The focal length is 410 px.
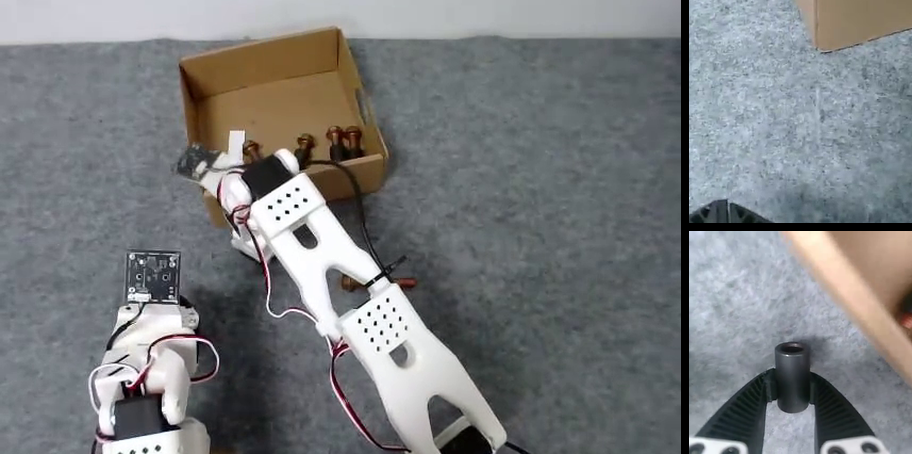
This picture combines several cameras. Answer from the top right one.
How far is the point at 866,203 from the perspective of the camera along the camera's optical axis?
17.0 cm

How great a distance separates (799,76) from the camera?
0.202 meters

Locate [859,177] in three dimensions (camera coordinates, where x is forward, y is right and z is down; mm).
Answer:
(175, 25, 28)

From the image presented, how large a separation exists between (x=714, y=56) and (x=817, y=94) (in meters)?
0.059

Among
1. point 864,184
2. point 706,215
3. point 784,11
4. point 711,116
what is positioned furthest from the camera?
point 784,11

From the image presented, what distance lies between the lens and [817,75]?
0.661 ft

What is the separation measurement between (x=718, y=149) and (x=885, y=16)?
0.098 metres

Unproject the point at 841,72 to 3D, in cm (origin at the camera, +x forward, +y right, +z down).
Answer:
(20.1, 1.9, -1.9)

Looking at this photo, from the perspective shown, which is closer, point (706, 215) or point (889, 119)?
point (706, 215)

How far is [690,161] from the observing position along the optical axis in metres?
0.183

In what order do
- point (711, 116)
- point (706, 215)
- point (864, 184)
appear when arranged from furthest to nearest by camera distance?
1. point (711, 116)
2. point (864, 184)
3. point (706, 215)

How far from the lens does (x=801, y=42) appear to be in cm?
21.2

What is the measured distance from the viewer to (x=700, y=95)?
200 mm

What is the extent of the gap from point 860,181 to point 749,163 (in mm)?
49

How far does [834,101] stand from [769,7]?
69mm

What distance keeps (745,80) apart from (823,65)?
39 mm

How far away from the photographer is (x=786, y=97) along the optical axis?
19.7cm

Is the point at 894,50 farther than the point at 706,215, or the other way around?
the point at 894,50

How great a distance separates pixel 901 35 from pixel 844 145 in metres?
0.065

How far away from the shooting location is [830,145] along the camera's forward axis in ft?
0.602

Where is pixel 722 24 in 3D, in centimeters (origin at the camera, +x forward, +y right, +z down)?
(22.1, -4.2, -4.7)

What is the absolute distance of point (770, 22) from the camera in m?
0.220

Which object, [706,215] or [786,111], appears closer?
[706,215]
